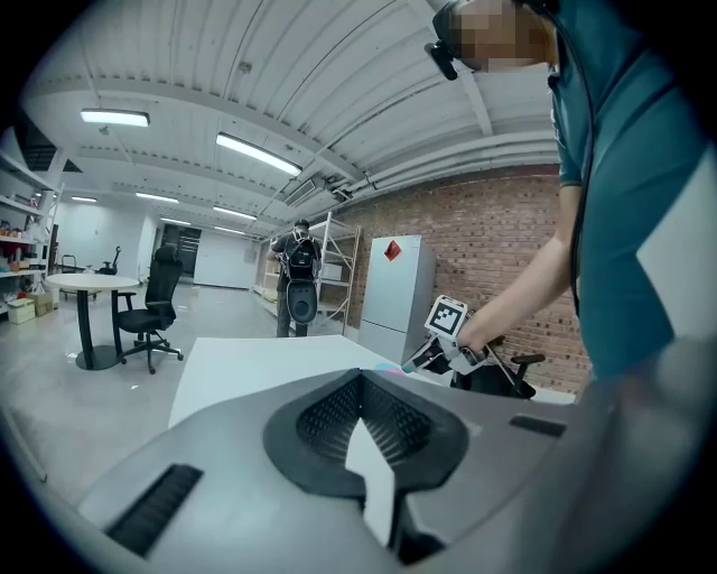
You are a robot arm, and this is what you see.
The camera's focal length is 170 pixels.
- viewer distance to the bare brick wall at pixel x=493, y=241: 1.390 meters
